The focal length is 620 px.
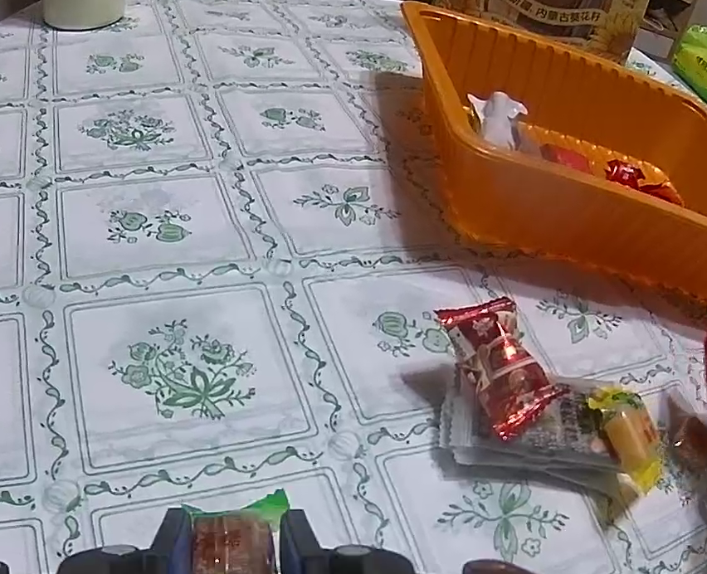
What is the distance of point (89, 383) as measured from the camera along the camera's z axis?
0.698 ft

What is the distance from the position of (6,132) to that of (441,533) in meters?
0.31

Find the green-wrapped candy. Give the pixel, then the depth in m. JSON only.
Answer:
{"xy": [231, 571], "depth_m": 0.130}

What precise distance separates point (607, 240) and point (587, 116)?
7.08 inches

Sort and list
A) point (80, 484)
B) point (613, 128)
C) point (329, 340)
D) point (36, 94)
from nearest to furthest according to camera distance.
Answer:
1. point (80, 484)
2. point (329, 340)
3. point (36, 94)
4. point (613, 128)

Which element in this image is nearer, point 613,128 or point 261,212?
point 261,212

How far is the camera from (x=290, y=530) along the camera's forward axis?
121 mm

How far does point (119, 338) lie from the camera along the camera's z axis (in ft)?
0.76

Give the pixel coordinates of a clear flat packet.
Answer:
(520, 441)

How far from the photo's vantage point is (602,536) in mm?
221

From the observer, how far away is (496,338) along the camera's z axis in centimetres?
22.4

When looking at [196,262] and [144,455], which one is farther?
[196,262]

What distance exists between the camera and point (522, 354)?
22.3cm

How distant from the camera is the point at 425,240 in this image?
1.041 ft

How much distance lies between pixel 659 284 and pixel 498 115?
0.488 ft

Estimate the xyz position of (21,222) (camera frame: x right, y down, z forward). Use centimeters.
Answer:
(-15.5, -3.5, 26.3)

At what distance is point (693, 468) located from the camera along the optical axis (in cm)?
26.0

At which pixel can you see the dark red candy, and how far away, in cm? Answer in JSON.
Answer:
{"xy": [499, 367], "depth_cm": 22.0}

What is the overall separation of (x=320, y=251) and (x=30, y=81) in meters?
0.24

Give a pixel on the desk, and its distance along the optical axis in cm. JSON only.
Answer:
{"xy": [122, 279], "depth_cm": 25.0}

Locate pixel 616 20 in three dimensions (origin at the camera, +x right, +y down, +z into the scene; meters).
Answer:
(0.251, -0.249, 0.500)
